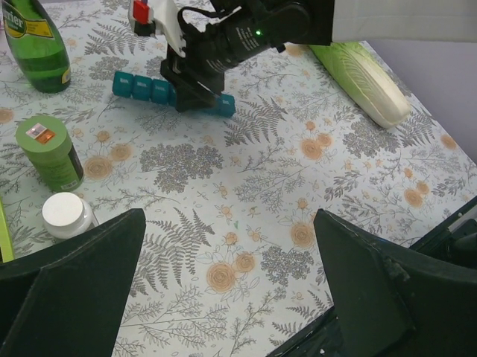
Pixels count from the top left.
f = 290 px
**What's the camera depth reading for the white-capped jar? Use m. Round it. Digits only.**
0.30

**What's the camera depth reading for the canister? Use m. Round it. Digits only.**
0.31

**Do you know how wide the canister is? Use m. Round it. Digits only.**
0.05

